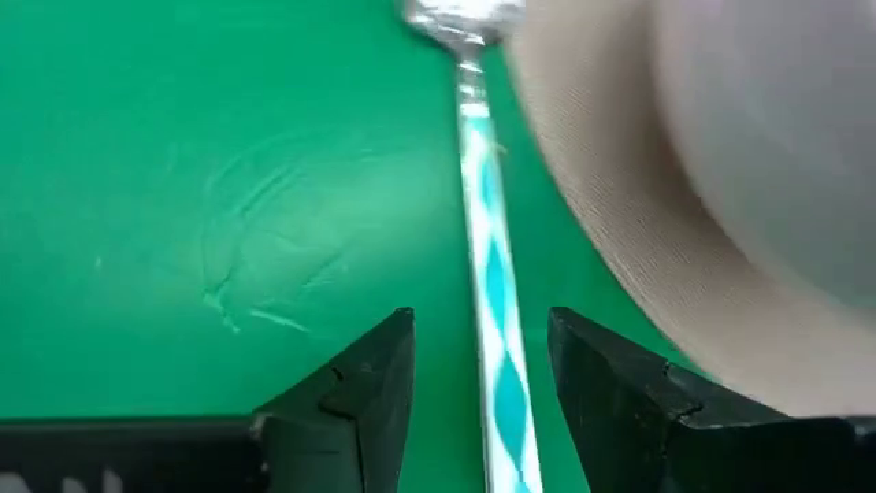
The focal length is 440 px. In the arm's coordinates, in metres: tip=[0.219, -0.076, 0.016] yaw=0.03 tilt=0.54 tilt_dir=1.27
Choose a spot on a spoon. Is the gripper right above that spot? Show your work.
Spoon: pixel (489, 322)
Where the gripper would land: (459, 327)
Gap right in the picture ≈ 0.008 m
Gap up in the picture ≈ 0.002 m
Picture right, in the arm's axes = (cos(yaw), sin(yaw)) = (cos(0.03), sin(0.03)) = (1.000, 0.030)
Picture up, in the arm's axes = (-sin(yaw), cos(yaw)) = (-0.030, 1.000)
Move = gap right × picture right + gap up × picture up = 0.008 × (1.000, 0.030) + 0.002 × (-0.030, 1.000) = (0.008, 0.002) m
Target = tip + move = (0.219, -0.076) + (0.008, 0.002) = (0.227, -0.074) m
Length of the move = √(0.008² + 0.002²) = 0.008 m
Lined up (within 0.02 m)? 0.008 < 0.02, so yes
